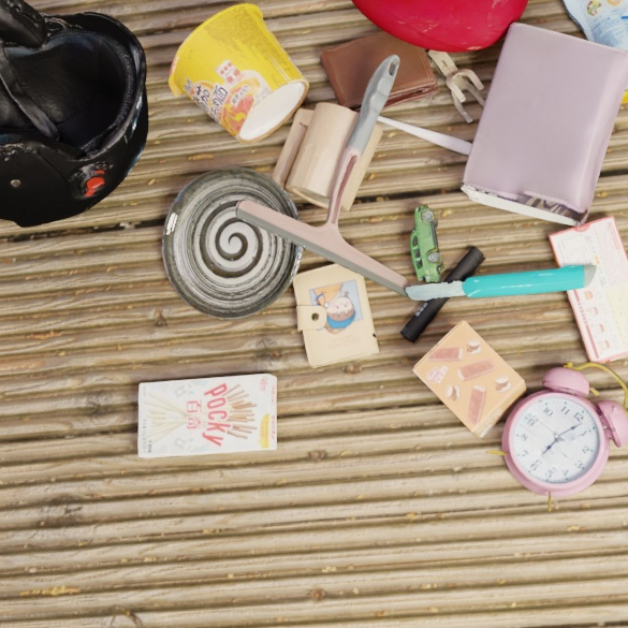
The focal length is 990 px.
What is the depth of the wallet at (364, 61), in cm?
117.9
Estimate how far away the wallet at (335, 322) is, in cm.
113.5
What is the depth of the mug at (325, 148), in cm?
115.4
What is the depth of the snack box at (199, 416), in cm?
111.0
